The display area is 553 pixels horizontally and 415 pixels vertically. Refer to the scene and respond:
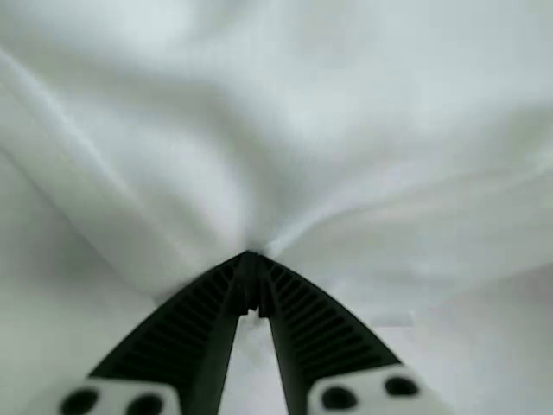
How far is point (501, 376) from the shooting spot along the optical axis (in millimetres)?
147

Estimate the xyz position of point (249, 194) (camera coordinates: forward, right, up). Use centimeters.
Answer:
(14.5, -1.0, 0.5)

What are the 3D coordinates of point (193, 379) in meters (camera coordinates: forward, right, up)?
(0.092, -0.019, -0.040)

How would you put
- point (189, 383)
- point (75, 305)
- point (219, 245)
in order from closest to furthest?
point (189, 383), point (75, 305), point (219, 245)

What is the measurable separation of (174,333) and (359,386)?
4.9cm

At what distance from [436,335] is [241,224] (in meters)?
0.080

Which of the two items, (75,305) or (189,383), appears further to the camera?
(75,305)

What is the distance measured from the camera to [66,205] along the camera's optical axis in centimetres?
11.4

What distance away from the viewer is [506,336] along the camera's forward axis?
137mm

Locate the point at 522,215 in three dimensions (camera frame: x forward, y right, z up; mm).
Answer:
(114, 72, -2)

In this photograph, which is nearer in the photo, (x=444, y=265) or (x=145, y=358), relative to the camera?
(x=145, y=358)

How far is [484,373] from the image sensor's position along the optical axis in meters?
0.146

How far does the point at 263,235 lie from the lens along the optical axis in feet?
0.499

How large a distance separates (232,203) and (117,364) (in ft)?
0.225

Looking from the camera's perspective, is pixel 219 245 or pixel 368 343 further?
pixel 219 245

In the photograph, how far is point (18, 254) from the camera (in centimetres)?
11.1

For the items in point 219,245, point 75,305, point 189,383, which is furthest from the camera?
point 219,245

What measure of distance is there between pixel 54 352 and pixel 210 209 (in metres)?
0.070

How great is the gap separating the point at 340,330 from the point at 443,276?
1.66 inches

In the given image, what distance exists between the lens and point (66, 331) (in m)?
0.126

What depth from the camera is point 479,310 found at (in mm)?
131

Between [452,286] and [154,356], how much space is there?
9.1 centimetres

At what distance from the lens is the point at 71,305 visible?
0.120 meters
